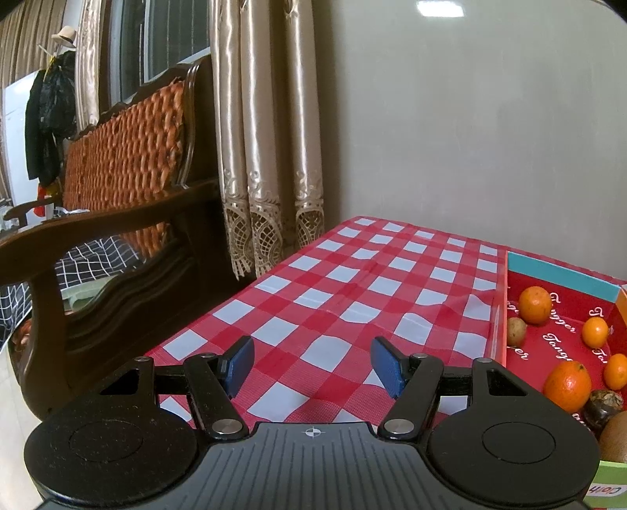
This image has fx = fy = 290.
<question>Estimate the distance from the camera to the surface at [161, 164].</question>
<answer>61.3 centimetres</answer>
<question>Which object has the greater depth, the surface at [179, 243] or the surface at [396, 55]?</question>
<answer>The surface at [179, 243]</answer>
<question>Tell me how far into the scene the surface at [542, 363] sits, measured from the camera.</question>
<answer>19.1 centimetres</answer>
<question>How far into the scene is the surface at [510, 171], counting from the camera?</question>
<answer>40.0 centimetres</answer>
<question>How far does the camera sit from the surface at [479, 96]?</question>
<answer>37.5 centimetres</answer>
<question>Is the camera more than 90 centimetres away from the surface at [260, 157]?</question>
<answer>No</answer>
